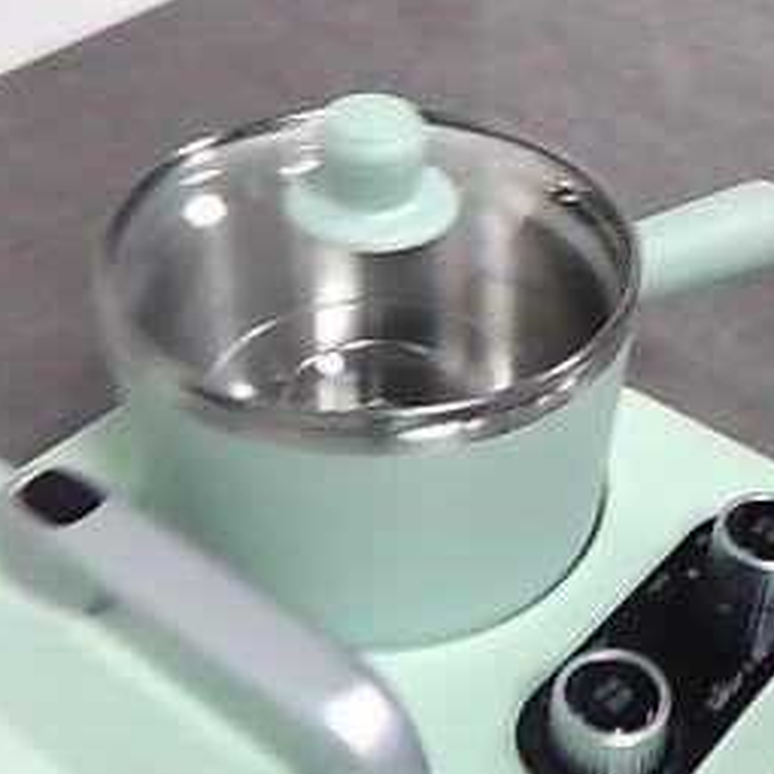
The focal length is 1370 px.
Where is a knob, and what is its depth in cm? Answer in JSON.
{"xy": [608, 696], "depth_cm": 38.0}
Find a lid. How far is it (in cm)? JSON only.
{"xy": [305, 232], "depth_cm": 38.3}
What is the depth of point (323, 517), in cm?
37.1
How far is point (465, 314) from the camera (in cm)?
43.6
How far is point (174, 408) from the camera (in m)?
0.371
